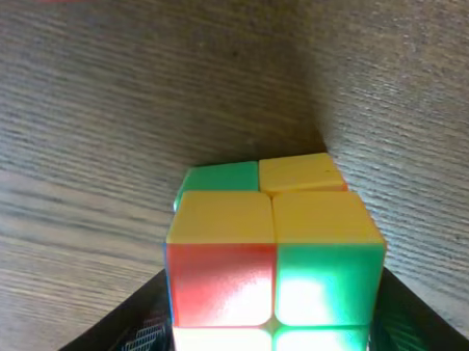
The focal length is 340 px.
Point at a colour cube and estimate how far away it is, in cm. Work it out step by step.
Position in the image: (277, 245)
Opposite edges: (165, 251), (385, 251)
Size in the image = 385 - 165 = 220 px
Real size ≈ 4.7 cm
Distance from the camera = focal length * real size / size in the image = 340 * 4.7 / 220 = 7.3 cm
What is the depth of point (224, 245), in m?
0.07
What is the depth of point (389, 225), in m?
0.14
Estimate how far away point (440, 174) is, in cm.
12.7
